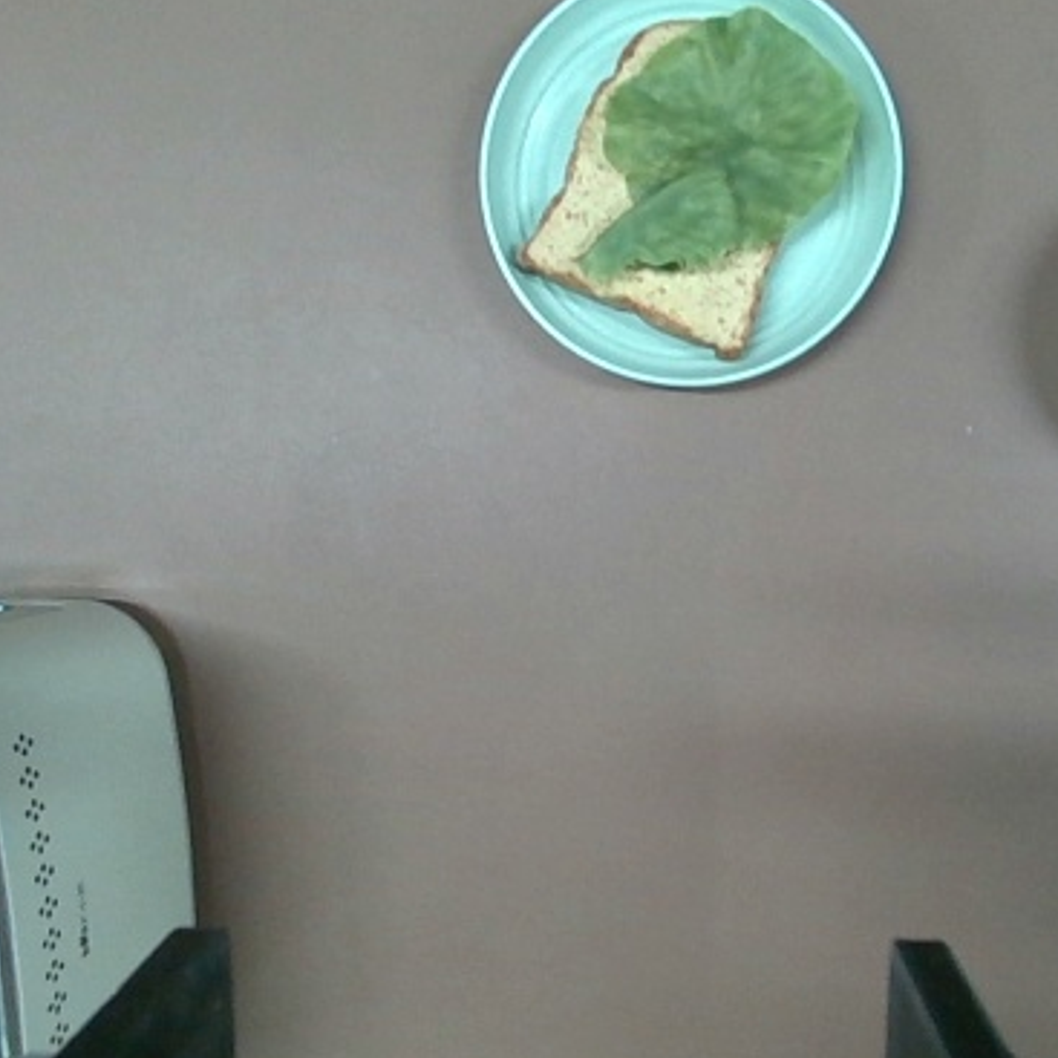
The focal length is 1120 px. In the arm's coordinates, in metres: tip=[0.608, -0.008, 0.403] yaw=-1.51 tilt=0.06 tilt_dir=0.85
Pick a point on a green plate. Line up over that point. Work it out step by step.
Green plate: pixel (831, 260)
Where the gripper would land: (650, 664)
Gap right in the picture ≈ 0.091 m
Gap up in the picture ≈ 0.199 m
Picture right, in the arm's axes = (cos(yaw), sin(yaw)) = (cos(-1.51), sin(-1.51)) = (0.061, -0.998)
Picture up, in the arm's axes = (-sin(yaw), cos(yaw)) = (0.998, 0.061)
Move = gap right × picture right + gap up × picture up = 0.091 × (0.061, -0.998) + 0.199 × (0.998, 0.061) = (0.204, -0.079) m
New position = tip + move = (0.608, -0.008) + (0.204, -0.079) = (0.812, -0.087) m
Length of the move = √(0.204² + (-0.079)²) = 0.219 m
Lined up before moving (within 0.02 m)? 0.219 ≥ 0.02, so no
